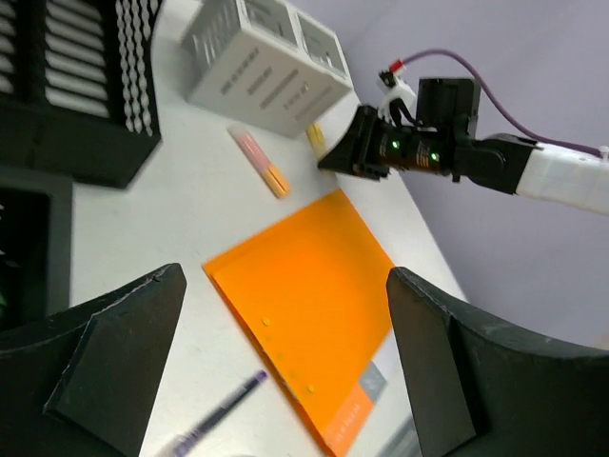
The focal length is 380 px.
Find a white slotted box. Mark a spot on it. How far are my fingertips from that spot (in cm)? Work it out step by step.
Where the fingertips would meet: pixel (283, 274), depth ≈ 14.9 cm
White slotted box: pixel (271, 67), depth ≈ 46.1 cm
Ahead = object depth − fingertip depth = 46.1 − 14.9 = 31.2 cm
Right of the fingertips ≈ -2.6 cm
Down from the fingertips ≈ -22.1 cm
Straight-line distance = √(ahead² + right² + down²) = √(31.2² + (-2.6)² + (-22.1)²) = 38.3 cm
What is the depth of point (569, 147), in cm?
42.5
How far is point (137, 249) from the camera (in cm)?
34.8
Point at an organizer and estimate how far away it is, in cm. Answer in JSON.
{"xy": [79, 118], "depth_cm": 27.1}
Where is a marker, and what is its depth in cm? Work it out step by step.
Location: (267, 170)
Opposite edges: (234, 125), (286, 194)
Apparent size = √((286 − 234)² + (194 − 125)²) = 86 px
Real size ≈ 11.9 cm
Depth = focal length × real size ÷ apparent size = 380 × 11.9 ÷ 86 = 52.6 cm
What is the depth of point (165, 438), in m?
0.297
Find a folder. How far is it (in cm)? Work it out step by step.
Location: (301, 286)
Opposite edges: (272, 226), (380, 391)
Apparent size = √((380 − 272)² + (391 − 226)²) = 197 px
Real size ≈ 24.5 cm
Depth = focal length × real size ÷ apparent size = 380 × 24.5 ÷ 197 = 47.3 cm
